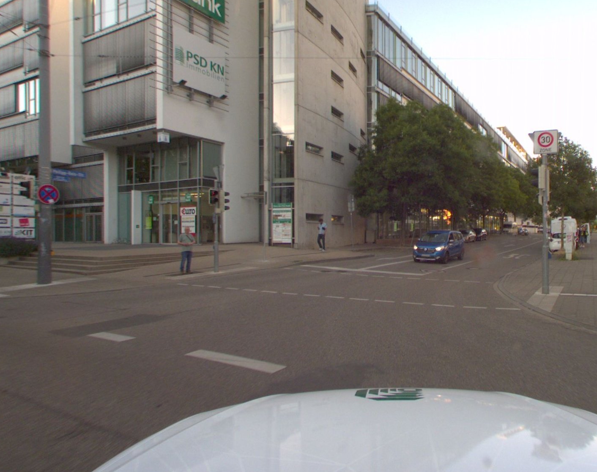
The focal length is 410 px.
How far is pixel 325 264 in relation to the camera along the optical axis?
19.6 meters

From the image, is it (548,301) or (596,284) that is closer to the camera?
(548,301)

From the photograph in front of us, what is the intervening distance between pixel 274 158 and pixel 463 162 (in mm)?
12272

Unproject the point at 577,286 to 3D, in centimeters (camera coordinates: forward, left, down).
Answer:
(1066, -816, 147)

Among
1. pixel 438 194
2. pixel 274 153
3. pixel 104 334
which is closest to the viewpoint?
pixel 104 334

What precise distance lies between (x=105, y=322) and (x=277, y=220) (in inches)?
694

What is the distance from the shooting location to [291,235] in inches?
992

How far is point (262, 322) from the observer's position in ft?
25.1

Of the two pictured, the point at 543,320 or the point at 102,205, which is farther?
the point at 102,205

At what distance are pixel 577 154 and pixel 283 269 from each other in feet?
62.9

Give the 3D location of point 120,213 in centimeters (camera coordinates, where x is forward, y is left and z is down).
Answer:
(3199, 1197, -155)

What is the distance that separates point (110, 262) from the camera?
17.8 meters

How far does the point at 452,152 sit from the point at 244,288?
1882 centimetres

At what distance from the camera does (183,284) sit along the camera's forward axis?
1415 cm

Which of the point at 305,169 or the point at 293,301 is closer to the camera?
the point at 293,301

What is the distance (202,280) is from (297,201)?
1093 cm

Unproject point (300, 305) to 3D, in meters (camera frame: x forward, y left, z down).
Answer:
(9.29, -0.11, 1.52)

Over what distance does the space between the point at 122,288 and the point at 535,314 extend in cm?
1139

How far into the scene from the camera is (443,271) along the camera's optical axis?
1689 cm

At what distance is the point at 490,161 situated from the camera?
34.6 metres

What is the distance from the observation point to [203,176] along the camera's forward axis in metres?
26.7

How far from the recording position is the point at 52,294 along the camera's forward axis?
504 inches

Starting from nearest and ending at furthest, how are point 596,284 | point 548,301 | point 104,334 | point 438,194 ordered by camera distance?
point 104,334
point 548,301
point 596,284
point 438,194
